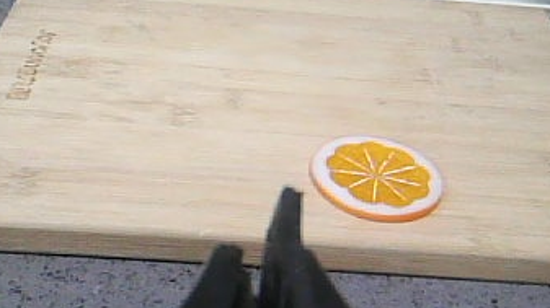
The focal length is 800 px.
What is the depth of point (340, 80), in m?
0.426
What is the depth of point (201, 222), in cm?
32.3
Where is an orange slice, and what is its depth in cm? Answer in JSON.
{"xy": [379, 180], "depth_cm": 34.9}
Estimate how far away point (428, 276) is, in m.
0.331
